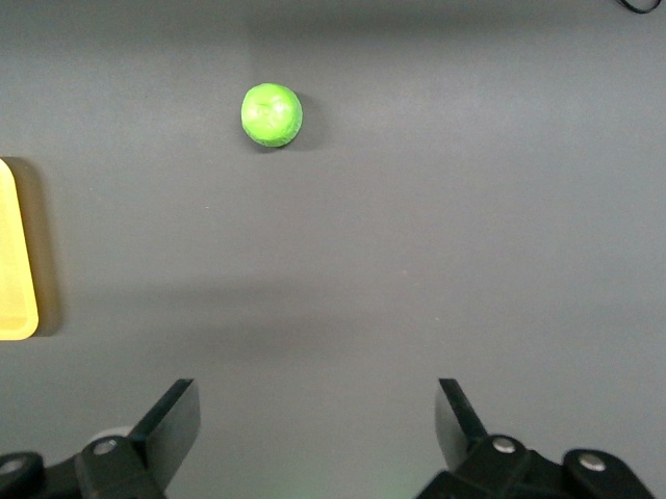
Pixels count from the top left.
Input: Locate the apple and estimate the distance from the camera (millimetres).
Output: (272, 114), 464 mm
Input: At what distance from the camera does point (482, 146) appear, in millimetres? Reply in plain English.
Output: Maybe 534 mm.
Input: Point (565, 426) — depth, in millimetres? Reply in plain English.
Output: 617 mm or so.
